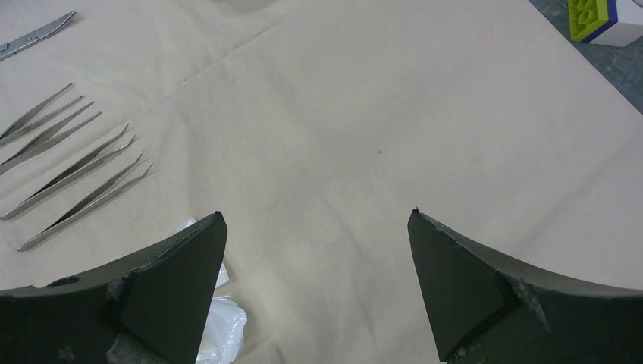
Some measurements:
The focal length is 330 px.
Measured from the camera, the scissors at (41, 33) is 297 millimetres away.
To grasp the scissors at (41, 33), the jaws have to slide left.
